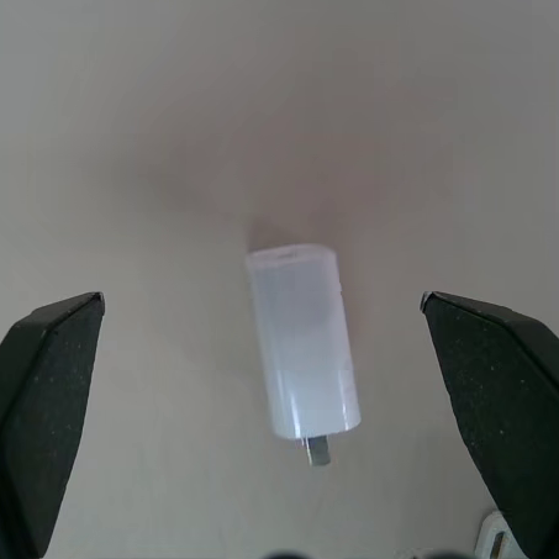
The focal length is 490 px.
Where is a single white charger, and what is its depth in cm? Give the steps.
Position in the image: (302, 341)
Opposite edges: (262, 361), (350, 348)
Size in the image = sqrt((350 - 262)^2 + (361 - 348)^2) = 89 px
Physical size ≈ 2.4 cm
Distance = focal length * physical size / size in the image = 490 * 2.4 / 89 = 13.2 cm
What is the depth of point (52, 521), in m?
0.073
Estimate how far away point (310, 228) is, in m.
0.145
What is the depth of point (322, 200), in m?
0.144
